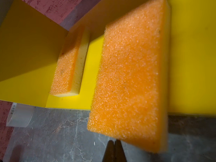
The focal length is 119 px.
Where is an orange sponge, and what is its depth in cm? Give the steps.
Position in the image: (130, 78)
Edges: (126, 142), (132, 10)
Apparent size = √((132 − 126)² + (142 − 10)²) = 132 px
Real size ≈ 11.5 cm
Distance from the camera = focal length × real size / apparent size = 119 × 11.5 / 132 = 10.4 cm
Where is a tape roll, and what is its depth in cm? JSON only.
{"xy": [20, 115], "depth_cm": 33.6}
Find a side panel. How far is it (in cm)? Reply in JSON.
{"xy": [15, 64], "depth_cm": 23.4}
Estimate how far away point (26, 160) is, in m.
0.279
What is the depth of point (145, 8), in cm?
11.1
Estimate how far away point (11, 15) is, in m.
0.239
